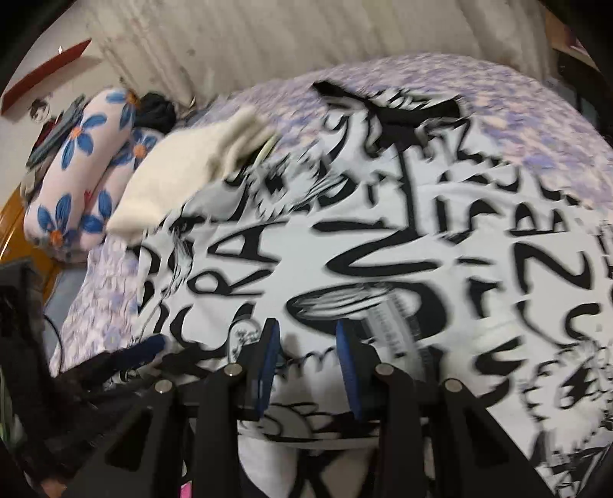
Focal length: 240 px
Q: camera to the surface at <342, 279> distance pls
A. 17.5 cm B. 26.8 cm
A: A.
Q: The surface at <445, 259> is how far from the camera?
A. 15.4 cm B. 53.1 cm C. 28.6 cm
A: A.
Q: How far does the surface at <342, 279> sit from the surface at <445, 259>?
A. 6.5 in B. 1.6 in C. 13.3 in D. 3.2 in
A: D.
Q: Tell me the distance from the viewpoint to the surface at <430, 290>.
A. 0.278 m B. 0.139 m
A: B.
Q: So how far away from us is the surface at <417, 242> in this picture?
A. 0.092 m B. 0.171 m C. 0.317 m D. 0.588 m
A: B.
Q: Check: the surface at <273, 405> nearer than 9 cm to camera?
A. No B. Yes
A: A.
